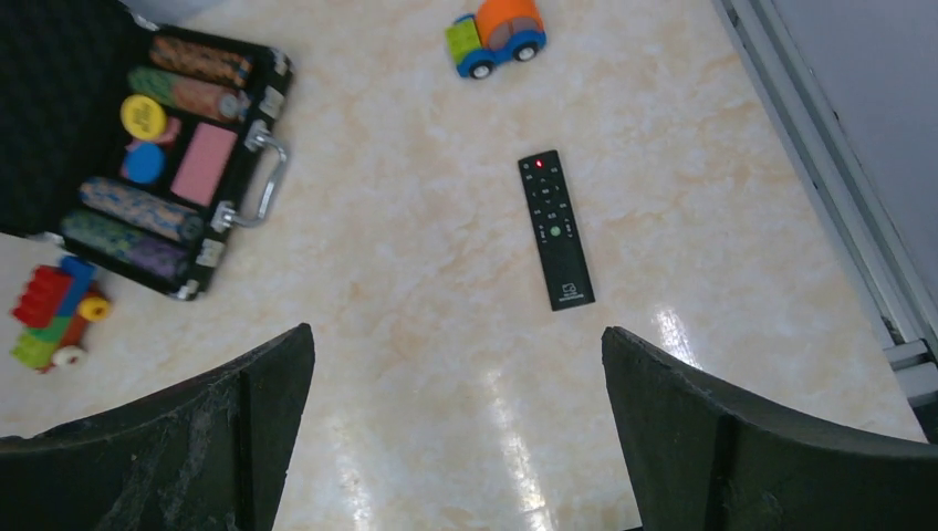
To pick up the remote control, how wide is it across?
~38 mm
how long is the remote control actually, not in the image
~150 mm
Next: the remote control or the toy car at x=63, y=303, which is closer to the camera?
the remote control
